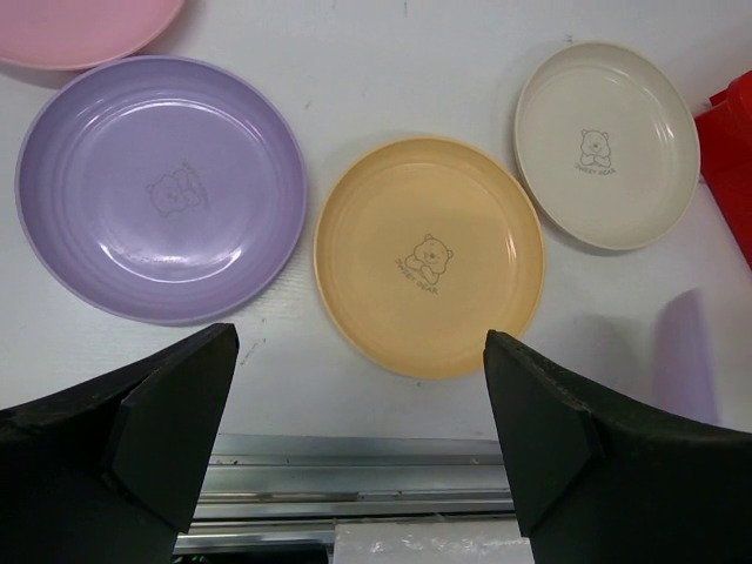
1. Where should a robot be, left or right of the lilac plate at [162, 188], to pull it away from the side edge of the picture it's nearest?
right
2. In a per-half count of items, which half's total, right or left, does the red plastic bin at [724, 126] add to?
right
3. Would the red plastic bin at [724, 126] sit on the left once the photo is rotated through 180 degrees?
yes
